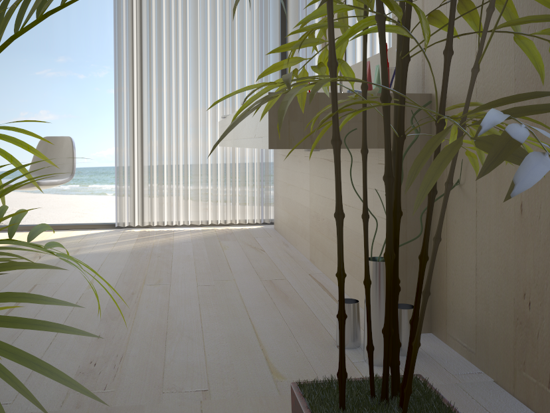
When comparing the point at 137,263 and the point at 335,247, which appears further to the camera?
the point at 137,263

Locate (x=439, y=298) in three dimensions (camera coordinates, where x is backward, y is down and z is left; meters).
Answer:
(-1.88, 0.29, -0.52)

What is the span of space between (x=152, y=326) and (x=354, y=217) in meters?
0.86

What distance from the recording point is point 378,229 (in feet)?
6.62

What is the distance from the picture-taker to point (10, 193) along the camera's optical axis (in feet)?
44.6

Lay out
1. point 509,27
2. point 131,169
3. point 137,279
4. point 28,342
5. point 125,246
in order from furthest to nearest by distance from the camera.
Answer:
point 131,169 > point 125,246 > point 137,279 > point 28,342 > point 509,27

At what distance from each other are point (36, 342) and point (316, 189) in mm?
1509

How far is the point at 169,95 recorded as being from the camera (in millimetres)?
4166

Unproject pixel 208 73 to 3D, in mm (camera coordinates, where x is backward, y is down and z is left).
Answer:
(-4180, -959, 482)

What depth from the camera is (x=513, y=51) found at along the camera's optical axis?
55.4 inches

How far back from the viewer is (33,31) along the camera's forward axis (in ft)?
44.0

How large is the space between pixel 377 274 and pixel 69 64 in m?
13.6

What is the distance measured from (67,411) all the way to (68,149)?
2.73m

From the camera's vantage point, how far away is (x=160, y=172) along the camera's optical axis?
4.21m

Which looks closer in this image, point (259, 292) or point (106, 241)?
point (259, 292)

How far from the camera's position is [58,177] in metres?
3.84

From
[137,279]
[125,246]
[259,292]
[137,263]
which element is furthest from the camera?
[125,246]

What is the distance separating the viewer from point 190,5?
415 centimetres

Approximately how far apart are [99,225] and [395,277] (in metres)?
3.76

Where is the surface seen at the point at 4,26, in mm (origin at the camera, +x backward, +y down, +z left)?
(-601, -189, 284)

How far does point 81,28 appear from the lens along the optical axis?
1370 centimetres

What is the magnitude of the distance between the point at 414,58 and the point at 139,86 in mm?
2603

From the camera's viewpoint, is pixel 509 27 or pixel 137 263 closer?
pixel 509 27
